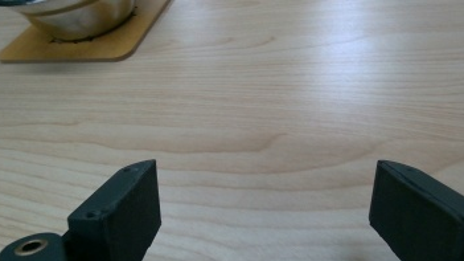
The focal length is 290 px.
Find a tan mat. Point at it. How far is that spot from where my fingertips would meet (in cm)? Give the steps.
Where the fingertips would meet: at (264, 175), depth: about 11.2 cm
Tan mat: at (99, 45), depth: about 24.3 cm
Forward = object depth - fingertip depth = 24.3 - 11.2 = 13.1 cm
Right of the fingertips: about -12.9 cm
Down from the fingertips: about -10.2 cm
Straight-line distance = sqrt(forward^2 + right^2 + down^2) = sqrt(13.1^2 + (-12.9)^2 + (-10.2)^2) = 21.0 cm
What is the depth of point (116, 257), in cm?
6.7
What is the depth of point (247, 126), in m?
0.166
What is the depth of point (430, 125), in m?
0.147
